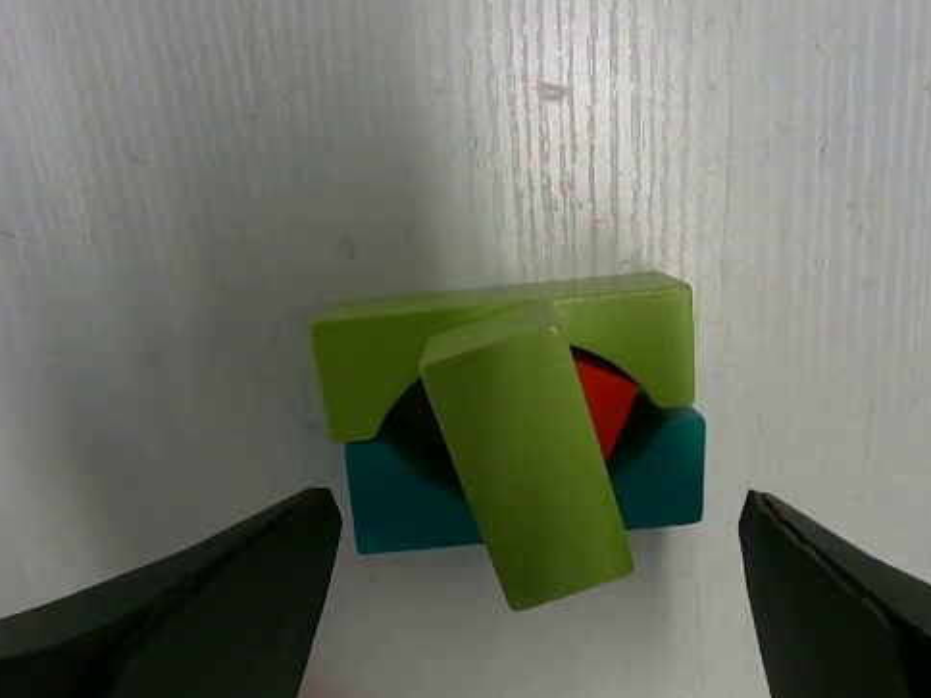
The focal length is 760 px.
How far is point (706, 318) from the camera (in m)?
0.179
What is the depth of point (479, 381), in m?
0.126
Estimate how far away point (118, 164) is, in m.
0.151
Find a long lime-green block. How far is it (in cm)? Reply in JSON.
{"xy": [499, 375], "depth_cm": 12.7}
